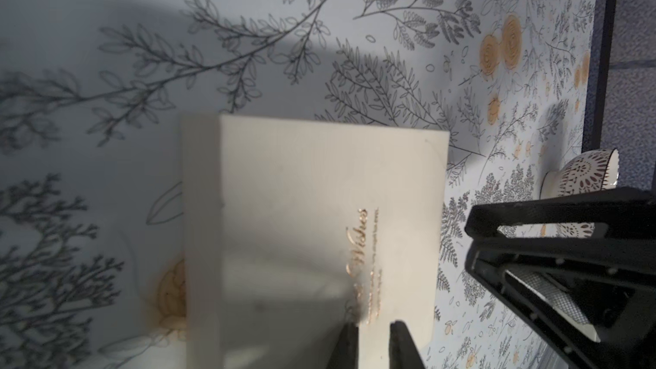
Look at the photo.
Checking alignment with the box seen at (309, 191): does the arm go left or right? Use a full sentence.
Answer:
In this image, the box seen at (309, 191) sits on the gripper's left.
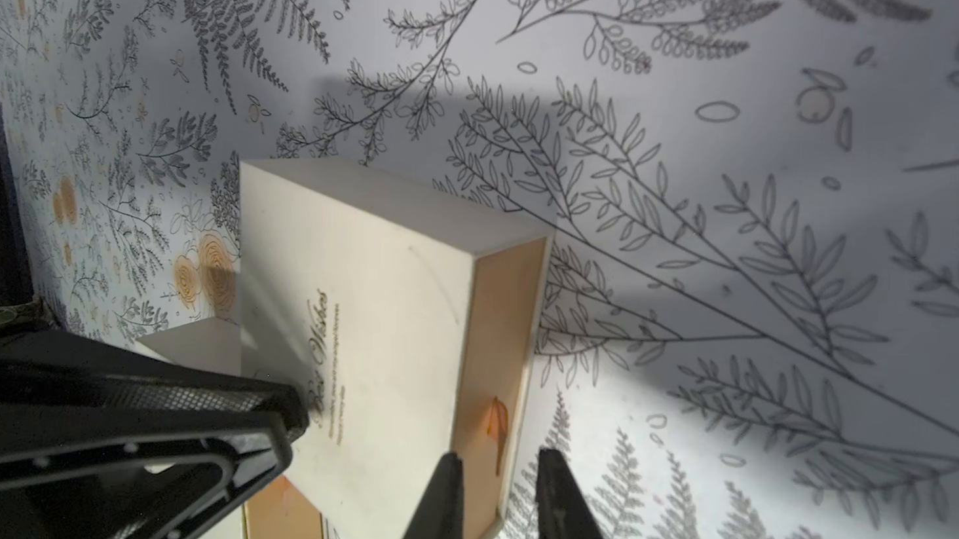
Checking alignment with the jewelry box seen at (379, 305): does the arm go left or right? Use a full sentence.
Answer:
In this image, the jewelry box seen at (379, 305) sits on the gripper's left.
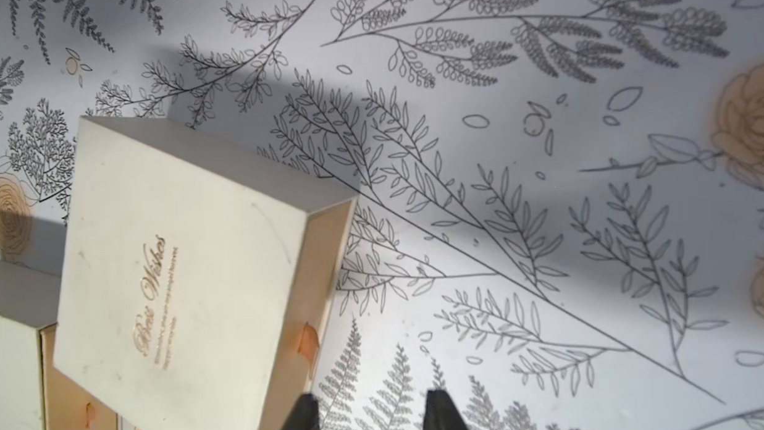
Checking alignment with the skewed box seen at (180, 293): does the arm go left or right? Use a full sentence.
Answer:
In this image, the skewed box seen at (180, 293) sits on the gripper's left.
